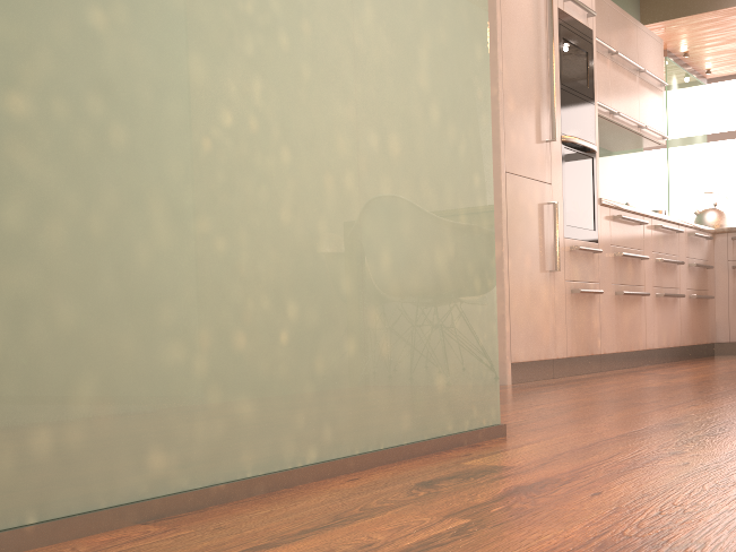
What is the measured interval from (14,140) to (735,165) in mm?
12020

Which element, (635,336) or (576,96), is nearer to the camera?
(576,96)

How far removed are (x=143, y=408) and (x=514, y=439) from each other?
40.6 inches

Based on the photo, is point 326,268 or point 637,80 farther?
point 637,80

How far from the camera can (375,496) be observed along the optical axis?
140 cm

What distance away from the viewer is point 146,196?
4.30ft

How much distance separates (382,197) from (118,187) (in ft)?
2.09

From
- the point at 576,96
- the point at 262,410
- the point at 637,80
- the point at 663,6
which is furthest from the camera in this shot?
the point at 663,6

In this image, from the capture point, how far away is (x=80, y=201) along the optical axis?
121 centimetres

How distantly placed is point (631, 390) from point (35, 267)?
2796mm

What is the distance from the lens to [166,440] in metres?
1.31

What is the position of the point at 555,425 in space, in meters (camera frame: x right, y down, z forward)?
(0.45, 0.36, 2.36)

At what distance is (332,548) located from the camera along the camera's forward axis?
106cm

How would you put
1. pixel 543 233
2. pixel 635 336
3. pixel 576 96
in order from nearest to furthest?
pixel 543 233, pixel 576 96, pixel 635 336

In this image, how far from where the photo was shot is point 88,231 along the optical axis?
122cm

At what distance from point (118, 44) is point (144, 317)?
0.34m

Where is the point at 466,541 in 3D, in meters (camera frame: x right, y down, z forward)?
(0.11, 0.29, 1.07)

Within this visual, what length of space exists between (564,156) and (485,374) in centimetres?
295

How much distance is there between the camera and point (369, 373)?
1.73m

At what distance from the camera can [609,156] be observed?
7561 millimetres

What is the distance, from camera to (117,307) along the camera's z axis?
1.25 metres

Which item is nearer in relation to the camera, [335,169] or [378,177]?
[335,169]

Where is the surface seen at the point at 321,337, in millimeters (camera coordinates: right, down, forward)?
(-76, 101, 1620)
